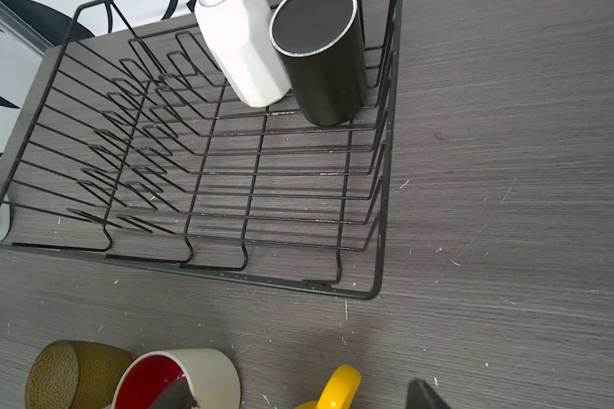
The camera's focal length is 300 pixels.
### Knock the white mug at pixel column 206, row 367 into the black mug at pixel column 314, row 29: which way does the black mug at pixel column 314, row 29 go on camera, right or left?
Right

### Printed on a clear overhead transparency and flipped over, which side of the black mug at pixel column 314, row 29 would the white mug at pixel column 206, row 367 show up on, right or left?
Right

